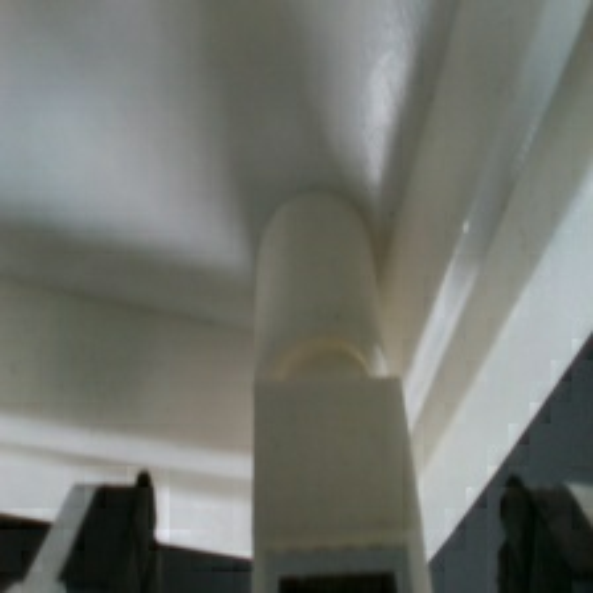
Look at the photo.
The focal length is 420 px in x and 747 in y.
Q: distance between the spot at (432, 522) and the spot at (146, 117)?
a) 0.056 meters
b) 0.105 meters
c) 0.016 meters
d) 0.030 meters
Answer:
b) 0.105 meters
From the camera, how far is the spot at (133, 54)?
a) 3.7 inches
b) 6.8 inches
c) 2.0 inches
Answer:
a) 3.7 inches
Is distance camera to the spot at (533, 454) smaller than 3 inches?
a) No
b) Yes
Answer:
a) No
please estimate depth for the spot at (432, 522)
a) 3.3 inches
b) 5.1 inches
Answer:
b) 5.1 inches
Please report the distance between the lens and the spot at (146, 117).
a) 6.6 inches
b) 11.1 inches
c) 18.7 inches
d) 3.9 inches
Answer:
d) 3.9 inches
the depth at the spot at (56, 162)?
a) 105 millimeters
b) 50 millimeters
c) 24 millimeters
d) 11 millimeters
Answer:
a) 105 millimeters
